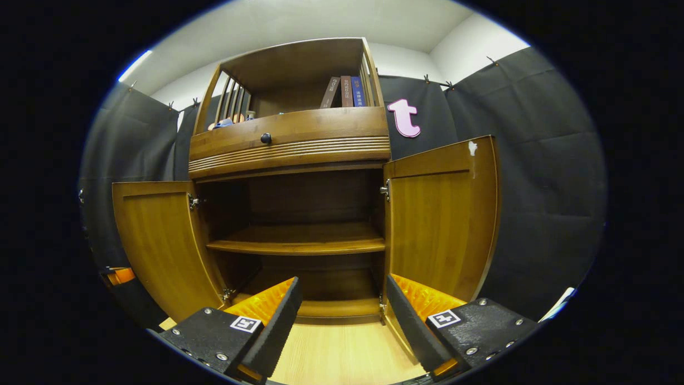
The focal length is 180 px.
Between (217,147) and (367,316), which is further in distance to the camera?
(367,316)

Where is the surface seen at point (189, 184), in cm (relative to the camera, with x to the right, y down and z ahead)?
(-46.8, -3.1, 39.8)

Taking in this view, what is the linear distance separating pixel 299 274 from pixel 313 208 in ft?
1.358

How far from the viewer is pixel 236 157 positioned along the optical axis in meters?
0.401

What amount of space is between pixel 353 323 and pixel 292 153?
2.303 ft

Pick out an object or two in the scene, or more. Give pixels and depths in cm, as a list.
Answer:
- books [344,91]: 64.1 cm

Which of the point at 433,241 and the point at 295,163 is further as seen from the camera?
the point at 295,163

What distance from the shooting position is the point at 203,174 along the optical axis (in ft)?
1.321

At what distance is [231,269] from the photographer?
577 mm

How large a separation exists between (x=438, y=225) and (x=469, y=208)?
75 millimetres

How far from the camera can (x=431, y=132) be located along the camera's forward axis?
1017 mm

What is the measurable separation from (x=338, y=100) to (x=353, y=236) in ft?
2.022

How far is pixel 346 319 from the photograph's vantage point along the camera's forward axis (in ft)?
1.736

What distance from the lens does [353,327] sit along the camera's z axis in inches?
18.94

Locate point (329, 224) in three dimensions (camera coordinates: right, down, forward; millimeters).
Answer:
(-54, 161, 772)

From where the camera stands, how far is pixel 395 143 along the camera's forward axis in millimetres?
1002

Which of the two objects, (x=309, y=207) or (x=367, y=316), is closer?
(x=367, y=316)

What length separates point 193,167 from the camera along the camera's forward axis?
1.297 ft
